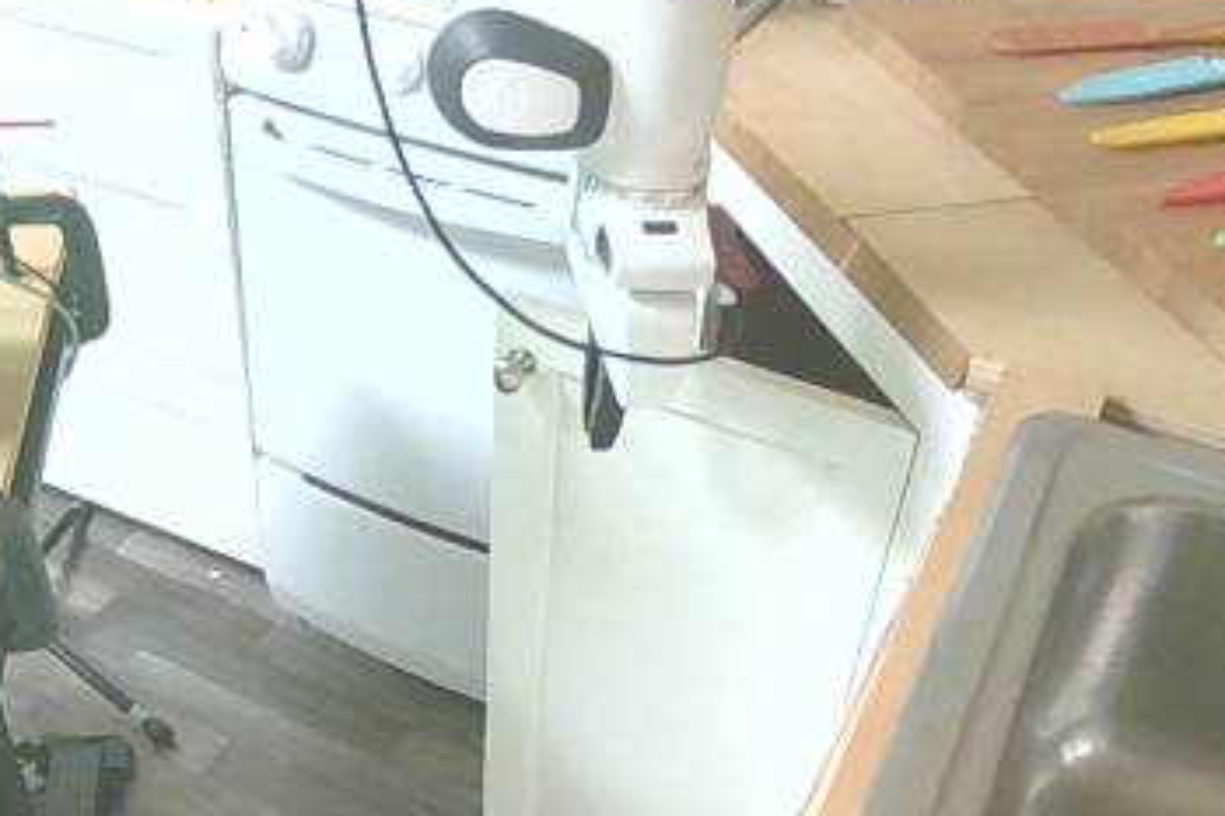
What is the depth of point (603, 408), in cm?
95.4
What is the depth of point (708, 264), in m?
0.813
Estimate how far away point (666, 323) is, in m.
0.822
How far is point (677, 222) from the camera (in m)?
0.828
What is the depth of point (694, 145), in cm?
81.8
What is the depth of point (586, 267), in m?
0.939
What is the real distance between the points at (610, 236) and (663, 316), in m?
0.057
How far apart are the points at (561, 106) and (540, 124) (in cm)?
1.6
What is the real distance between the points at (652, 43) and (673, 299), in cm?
14.8
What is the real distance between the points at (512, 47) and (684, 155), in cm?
12.5
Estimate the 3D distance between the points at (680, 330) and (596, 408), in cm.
14.1
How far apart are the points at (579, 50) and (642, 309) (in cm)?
15.4
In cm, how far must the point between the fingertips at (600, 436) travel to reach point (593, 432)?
2.0
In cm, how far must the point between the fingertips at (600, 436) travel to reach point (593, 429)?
2.3
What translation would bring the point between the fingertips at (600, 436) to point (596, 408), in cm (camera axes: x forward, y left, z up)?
-3.7, 0.5, 1.9
